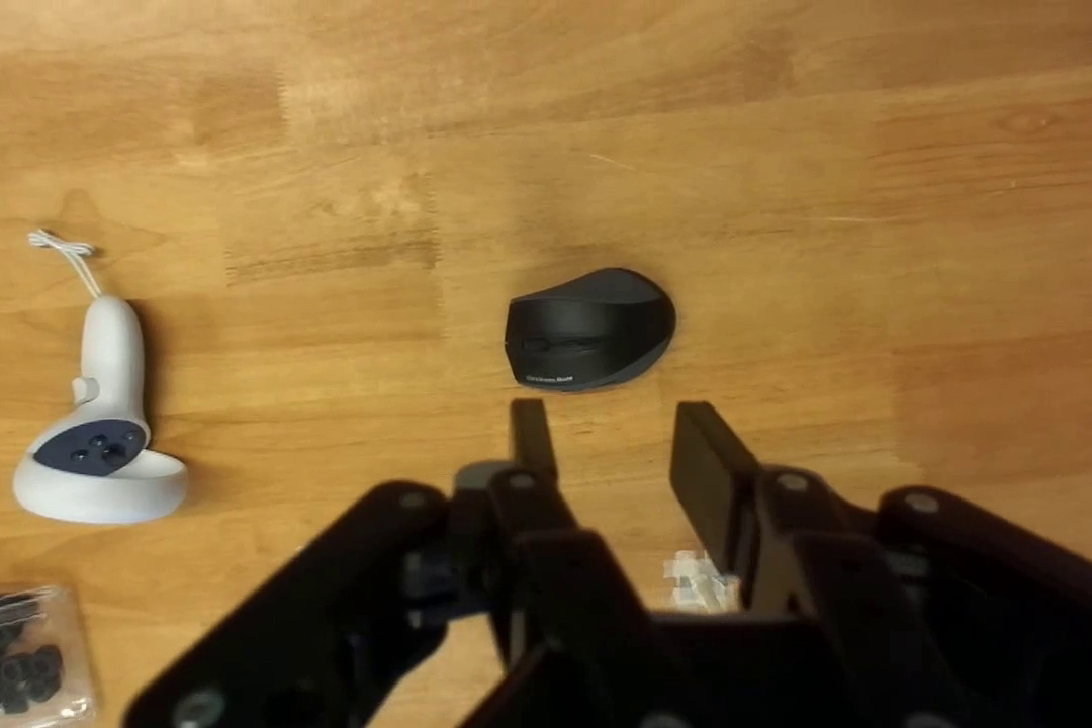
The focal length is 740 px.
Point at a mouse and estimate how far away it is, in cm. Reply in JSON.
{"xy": [590, 329], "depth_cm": 43.2}
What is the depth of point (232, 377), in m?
0.483
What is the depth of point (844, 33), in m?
0.427
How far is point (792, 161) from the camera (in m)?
0.443
